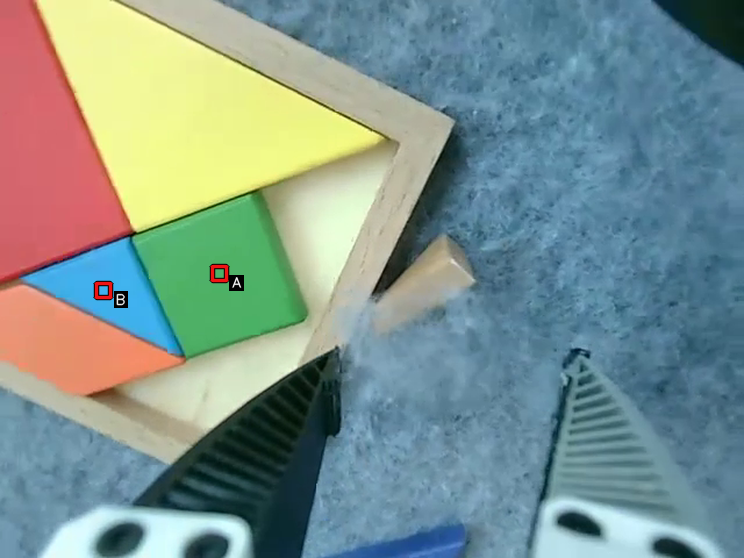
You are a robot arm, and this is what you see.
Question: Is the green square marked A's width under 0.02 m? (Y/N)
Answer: N.

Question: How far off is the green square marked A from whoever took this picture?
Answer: Close to 0.134 m.

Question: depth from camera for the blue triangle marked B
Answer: About 0.139 m from the camera.

